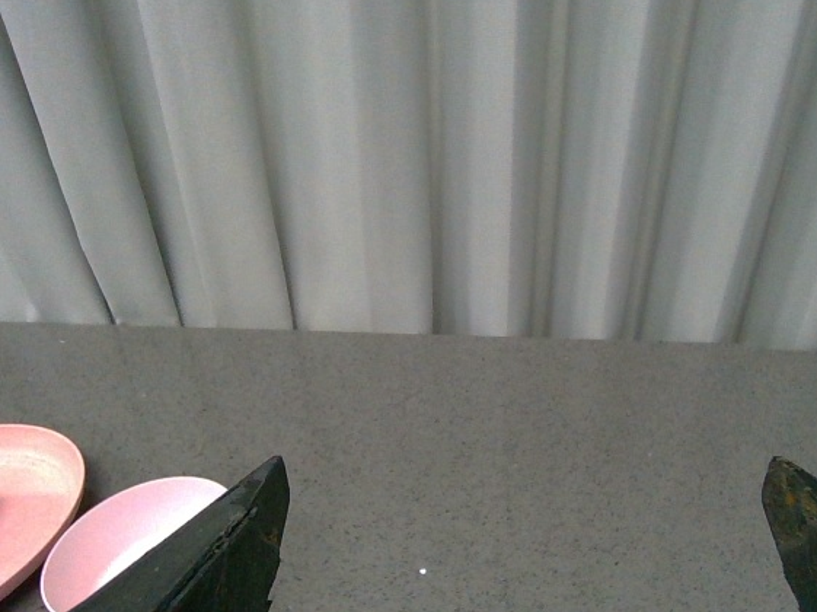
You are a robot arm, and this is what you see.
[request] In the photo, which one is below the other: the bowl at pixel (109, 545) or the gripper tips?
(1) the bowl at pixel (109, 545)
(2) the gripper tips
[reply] (1)
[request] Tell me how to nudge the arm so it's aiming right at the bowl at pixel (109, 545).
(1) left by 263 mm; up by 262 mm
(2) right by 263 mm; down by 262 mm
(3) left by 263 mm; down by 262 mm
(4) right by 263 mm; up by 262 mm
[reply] (3)
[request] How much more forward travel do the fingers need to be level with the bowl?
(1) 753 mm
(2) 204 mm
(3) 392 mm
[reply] (2)
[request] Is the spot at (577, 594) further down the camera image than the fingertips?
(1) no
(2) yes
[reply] (2)
